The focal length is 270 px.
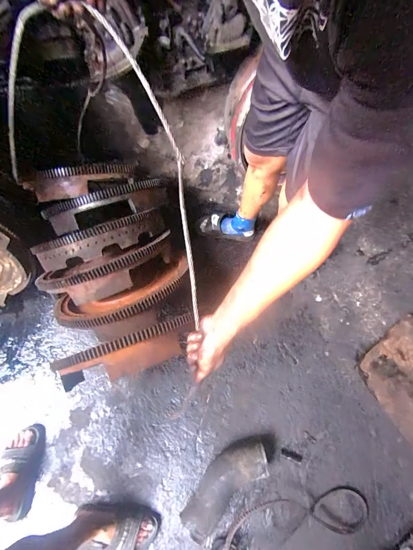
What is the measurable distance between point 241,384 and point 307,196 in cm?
90.8

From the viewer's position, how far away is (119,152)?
50.50 inches

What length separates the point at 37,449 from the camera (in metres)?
0.990

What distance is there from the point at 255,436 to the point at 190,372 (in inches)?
13.76

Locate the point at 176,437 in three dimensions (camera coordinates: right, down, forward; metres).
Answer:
(-0.116, 0.628, 1.001)

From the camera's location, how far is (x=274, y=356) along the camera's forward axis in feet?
3.646

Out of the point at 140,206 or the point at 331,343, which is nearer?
the point at 140,206

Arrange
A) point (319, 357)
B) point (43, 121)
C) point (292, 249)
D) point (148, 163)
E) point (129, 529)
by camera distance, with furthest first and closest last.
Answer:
point (148, 163)
point (319, 357)
point (43, 121)
point (129, 529)
point (292, 249)

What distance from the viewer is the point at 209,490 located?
0.878m

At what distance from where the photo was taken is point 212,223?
124.3 cm

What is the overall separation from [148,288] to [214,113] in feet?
3.046

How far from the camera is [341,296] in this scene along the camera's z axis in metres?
1.193

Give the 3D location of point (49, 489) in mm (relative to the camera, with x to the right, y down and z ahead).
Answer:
(-584, 799, 975)

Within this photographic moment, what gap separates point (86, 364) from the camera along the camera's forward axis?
668 mm

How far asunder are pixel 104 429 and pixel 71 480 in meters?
0.203

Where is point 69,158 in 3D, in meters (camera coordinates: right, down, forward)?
(-0.532, -0.453, 1.080)

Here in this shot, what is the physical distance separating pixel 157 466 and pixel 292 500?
0.514 m

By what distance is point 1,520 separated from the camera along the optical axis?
90.6 cm

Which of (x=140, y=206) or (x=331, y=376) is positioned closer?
(x=140, y=206)

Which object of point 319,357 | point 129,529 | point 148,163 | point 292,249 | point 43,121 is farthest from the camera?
point 148,163

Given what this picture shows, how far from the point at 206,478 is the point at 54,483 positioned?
0.566 meters

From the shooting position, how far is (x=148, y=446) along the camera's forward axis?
996 millimetres

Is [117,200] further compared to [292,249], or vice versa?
[117,200]
